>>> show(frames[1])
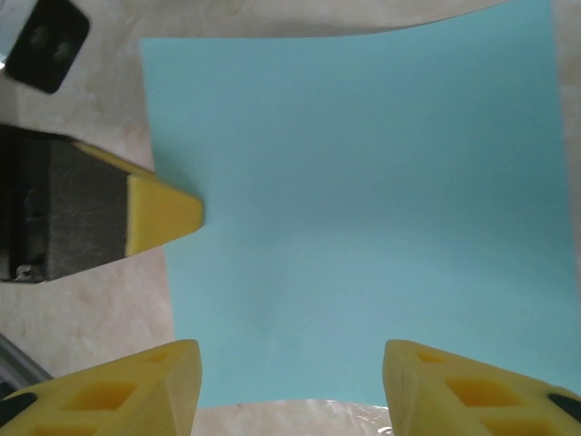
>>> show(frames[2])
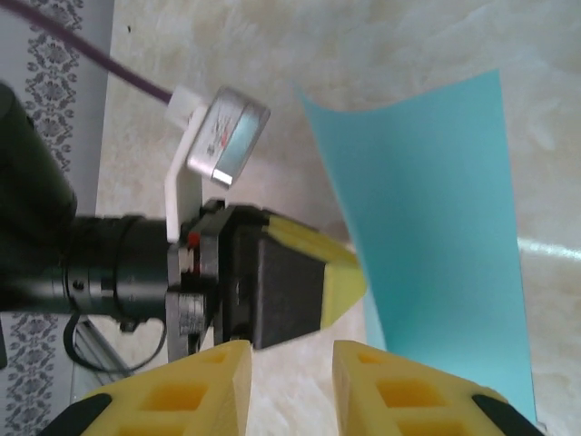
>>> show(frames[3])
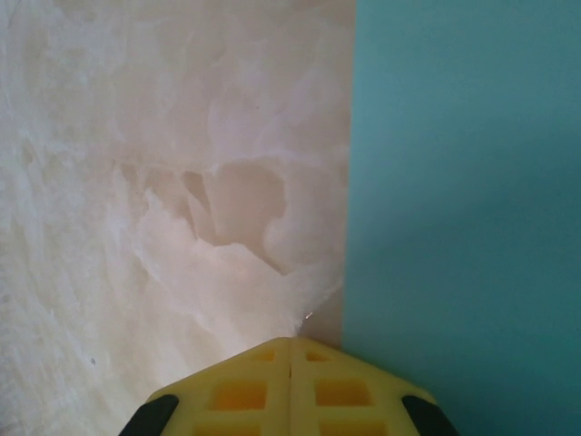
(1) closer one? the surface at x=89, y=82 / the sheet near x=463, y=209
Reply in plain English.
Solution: That's the sheet near x=463, y=209.
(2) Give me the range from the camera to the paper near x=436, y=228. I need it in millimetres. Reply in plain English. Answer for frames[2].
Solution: Close to 219 millimeters.
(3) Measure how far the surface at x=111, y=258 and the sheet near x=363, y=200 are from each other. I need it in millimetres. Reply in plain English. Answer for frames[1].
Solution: Approximately 127 millimeters.
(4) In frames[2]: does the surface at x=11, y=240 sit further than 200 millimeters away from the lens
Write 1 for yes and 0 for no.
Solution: 0
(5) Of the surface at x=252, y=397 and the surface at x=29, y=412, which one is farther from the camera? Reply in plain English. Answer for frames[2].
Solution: That would be the surface at x=29, y=412.
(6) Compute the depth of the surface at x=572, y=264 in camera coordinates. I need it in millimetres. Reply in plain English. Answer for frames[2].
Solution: Looks like 173 millimeters.
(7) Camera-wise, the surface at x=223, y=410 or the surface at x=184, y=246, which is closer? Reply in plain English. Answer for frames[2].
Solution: The surface at x=223, y=410 sits closer.
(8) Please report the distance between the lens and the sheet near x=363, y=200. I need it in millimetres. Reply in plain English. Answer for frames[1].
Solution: Approximately 195 millimeters.
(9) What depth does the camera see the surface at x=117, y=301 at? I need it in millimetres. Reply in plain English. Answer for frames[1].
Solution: Approximately 314 millimeters.
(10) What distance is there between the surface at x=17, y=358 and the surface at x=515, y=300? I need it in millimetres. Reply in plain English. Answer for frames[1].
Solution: 509 millimeters or so.
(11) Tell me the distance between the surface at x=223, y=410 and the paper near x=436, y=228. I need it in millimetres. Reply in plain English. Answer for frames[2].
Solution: Roughly 189 millimeters.
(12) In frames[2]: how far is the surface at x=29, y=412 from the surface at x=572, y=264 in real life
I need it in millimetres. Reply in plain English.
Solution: It's about 856 millimeters.
